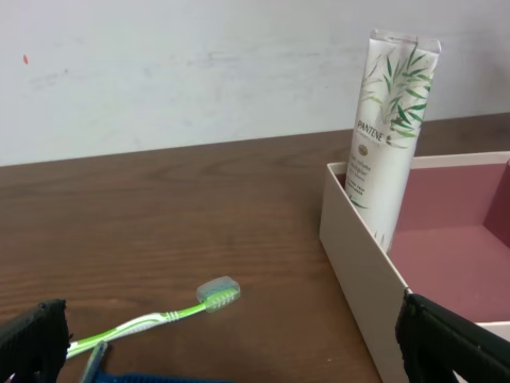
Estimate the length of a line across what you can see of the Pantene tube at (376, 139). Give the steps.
Actual span ≈ 4.9 cm
Endpoints: (352, 135), (414, 145)
Apparent span = sqrt((414 - 352)^2 + (145 - 135)^2) = 63 px
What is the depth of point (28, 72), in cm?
52.4
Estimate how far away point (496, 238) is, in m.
0.368
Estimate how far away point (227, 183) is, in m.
0.505
